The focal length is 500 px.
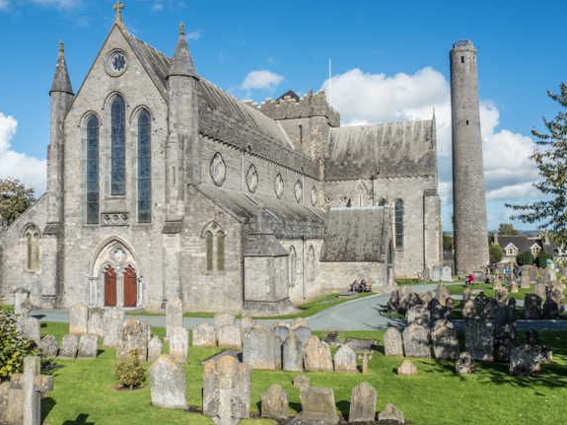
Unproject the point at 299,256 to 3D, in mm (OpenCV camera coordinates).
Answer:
(987, 2762, 30940)

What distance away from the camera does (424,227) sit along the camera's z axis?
42.4 m

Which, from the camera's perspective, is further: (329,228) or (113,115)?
(329,228)

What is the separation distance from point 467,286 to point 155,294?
2344 cm

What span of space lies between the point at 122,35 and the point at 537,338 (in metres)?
24.2

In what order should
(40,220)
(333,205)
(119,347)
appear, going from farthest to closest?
(333,205)
(40,220)
(119,347)

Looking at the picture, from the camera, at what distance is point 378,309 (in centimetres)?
2636

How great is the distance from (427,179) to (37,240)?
99.3 ft

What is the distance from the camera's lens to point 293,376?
1342cm

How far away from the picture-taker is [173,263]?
2461 centimetres

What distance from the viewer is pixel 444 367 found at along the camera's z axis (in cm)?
1393

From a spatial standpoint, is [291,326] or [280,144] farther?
[280,144]

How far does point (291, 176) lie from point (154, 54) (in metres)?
13.6

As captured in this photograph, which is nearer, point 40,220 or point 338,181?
point 40,220

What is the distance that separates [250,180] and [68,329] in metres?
14.8

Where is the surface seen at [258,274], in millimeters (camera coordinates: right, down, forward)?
(-1173, 2971, 23803)

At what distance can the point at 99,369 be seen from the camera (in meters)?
14.2

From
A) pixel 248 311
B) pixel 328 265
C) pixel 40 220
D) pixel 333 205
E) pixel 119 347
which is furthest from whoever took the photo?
pixel 333 205

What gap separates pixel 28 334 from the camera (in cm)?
1661

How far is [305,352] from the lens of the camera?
45.7 feet

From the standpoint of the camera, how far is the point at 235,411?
6621mm

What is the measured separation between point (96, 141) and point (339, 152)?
25.0 meters

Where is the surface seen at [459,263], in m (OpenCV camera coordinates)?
(16.90, 4.94, 47.60)
